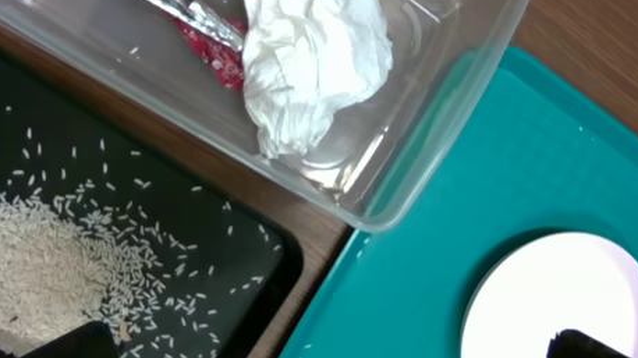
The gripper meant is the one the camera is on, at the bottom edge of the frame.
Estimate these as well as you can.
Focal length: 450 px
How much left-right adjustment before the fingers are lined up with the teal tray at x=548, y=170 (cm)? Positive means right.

18.2

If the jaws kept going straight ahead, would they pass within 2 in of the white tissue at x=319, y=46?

Yes.

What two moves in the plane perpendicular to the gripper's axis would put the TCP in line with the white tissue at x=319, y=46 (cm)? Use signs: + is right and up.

(-1.0, 2.6)

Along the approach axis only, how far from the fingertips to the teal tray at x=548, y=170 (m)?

0.282

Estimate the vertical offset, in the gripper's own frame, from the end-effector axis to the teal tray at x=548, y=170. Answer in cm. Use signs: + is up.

-8.3

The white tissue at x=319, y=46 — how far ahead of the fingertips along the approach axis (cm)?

23.4

